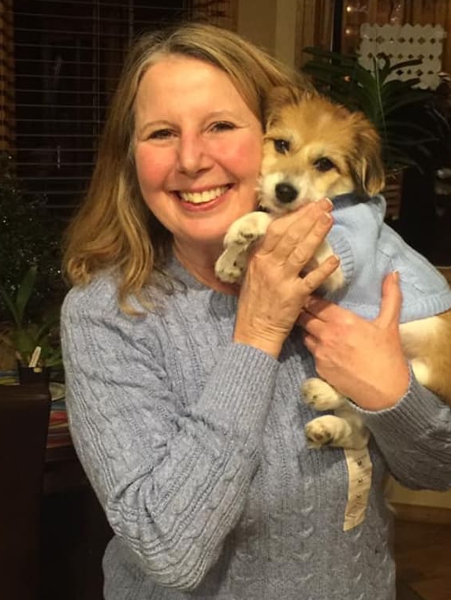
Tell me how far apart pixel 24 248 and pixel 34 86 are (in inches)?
44.7

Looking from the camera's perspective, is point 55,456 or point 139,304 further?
point 55,456

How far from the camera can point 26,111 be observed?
11.0ft

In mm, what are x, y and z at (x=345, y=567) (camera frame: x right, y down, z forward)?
(167, 372, 1113)

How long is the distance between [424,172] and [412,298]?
7.50 feet

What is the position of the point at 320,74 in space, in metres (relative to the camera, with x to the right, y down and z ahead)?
(0.35, -0.82, 2.94)

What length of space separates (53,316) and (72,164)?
46.7 inches

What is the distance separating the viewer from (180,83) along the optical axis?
3.76 feet

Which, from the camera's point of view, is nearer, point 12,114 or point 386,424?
point 386,424

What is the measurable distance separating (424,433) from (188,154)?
498 millimetres

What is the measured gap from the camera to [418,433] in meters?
1.08

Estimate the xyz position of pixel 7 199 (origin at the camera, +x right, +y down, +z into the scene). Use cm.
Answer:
(-68, -31, 256)

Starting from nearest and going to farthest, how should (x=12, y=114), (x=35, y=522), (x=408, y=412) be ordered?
(x=408, y=412)
(x=35, y=522)
(x=12, y=114)

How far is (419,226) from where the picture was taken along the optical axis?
3.49 metres

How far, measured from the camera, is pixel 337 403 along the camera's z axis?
1077 mm

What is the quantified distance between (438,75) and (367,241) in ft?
7.69

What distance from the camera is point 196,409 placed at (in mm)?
987

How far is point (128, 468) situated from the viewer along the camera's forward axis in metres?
0.98

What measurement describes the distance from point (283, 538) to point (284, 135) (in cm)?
62

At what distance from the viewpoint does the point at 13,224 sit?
252 centimetres

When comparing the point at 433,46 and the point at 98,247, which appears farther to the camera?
the point at 433,46

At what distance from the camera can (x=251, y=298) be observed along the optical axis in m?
1.05

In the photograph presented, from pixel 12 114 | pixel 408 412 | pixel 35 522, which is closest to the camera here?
pixel 408 412
